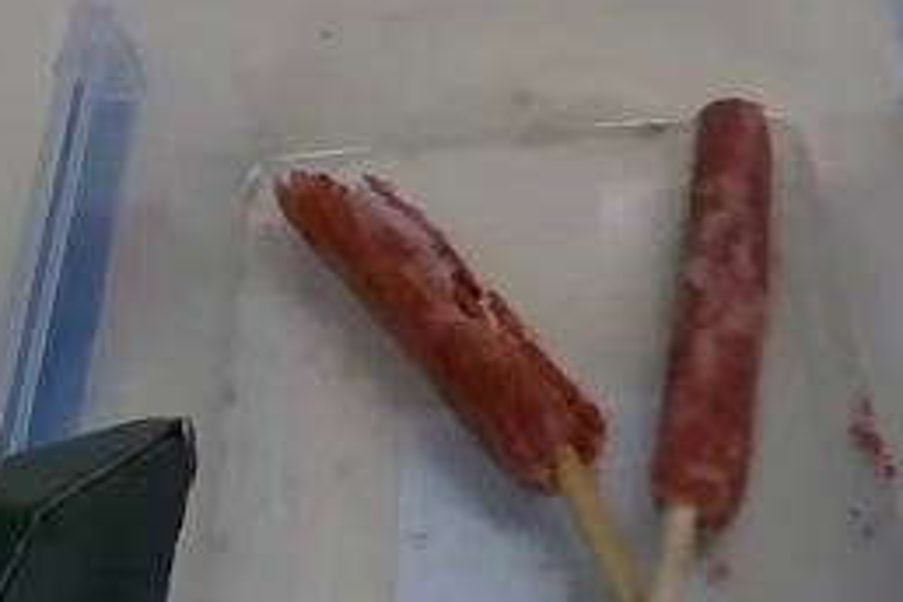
Planning a pinch grasp: is the sausage @ (456, 330) narrower than the 40 millimeters finger gap? (yes/no)
yes
What's the distance from my viewpoint to the sausage @ (456, 330) (millimetres)? Roughly is fine. Digits only.
240
